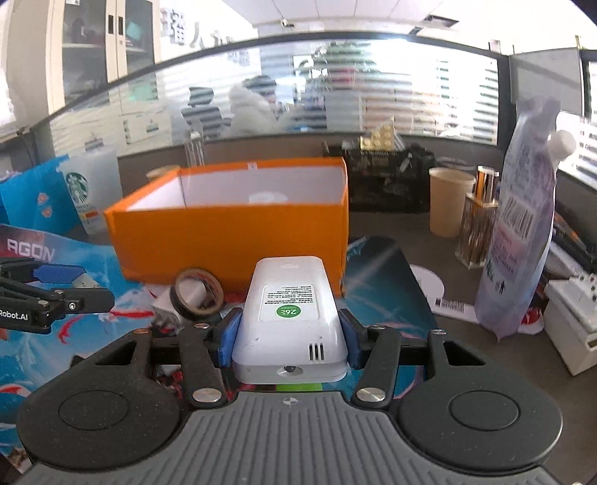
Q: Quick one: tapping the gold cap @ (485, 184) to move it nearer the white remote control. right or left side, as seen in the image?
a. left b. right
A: b
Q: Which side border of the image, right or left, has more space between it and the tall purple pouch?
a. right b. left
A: b
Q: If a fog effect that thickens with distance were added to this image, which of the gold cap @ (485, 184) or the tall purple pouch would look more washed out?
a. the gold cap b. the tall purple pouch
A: a
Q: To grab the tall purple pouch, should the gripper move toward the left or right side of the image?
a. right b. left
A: a
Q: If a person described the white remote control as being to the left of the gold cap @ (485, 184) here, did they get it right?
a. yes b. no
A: a
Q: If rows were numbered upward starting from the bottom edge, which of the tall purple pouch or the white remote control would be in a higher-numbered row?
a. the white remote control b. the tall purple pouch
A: b
